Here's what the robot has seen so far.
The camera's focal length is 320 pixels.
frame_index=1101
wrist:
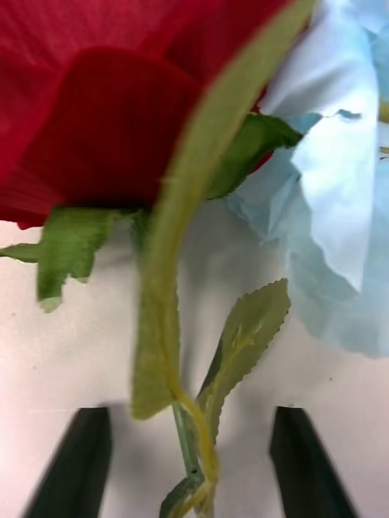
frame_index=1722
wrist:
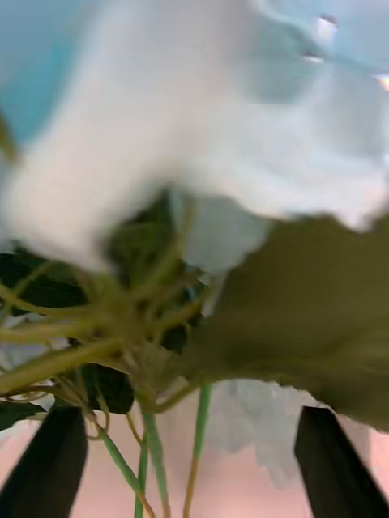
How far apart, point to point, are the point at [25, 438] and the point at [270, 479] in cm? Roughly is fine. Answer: 16 centimetres.
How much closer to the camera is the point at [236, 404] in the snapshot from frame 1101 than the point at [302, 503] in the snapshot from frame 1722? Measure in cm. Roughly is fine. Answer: 9 centimetres.
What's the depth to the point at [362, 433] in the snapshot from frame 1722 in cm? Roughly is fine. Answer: 21 centimetres.
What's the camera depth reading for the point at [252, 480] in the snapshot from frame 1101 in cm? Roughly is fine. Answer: 11 centimetres.
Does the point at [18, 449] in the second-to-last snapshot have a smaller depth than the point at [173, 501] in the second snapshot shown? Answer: Yes.
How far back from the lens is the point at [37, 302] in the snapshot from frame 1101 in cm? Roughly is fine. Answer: 11 centimetres.
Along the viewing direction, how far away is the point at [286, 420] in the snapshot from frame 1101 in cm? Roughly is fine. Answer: 9 centimetres.
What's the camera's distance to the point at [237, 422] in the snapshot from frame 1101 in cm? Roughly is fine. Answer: 11 centimetres.
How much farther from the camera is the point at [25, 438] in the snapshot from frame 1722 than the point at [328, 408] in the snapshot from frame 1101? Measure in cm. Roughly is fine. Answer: 10 centimetres.
